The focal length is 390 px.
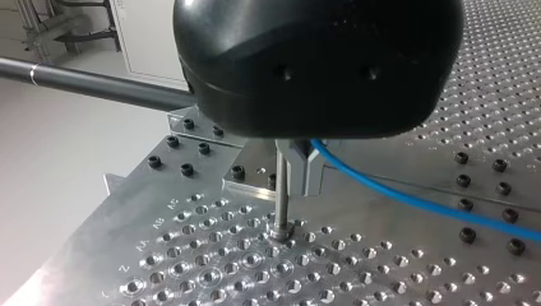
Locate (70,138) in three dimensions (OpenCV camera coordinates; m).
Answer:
(-0.818, -0.094, 1.571)

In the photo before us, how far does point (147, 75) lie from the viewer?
1.93m

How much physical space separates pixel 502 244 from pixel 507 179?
76 millimetres

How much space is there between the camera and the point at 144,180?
1.006 ft

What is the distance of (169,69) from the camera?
73.30 inches

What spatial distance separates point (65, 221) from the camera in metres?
1.25

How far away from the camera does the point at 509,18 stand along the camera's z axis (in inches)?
24.41

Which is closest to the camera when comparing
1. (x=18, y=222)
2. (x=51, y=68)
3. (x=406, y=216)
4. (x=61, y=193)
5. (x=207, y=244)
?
(x=207, y=244)

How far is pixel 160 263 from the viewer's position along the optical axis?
24.5 centimetres

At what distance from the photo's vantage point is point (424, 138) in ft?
1.18

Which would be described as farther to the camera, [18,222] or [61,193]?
[61,193]

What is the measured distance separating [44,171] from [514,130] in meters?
1.49

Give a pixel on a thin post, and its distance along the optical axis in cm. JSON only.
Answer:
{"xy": [281, 194], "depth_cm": 24.1}

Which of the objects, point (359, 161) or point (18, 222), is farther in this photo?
point (18, 222)

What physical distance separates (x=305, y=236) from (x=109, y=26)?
218.3 cm

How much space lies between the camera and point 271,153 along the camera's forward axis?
329 millimetres

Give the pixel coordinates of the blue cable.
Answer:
[407,196]

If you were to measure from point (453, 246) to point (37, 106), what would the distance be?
6.328 ft

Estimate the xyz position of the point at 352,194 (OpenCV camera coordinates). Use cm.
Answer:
(6.1, 2.5, 29.8)
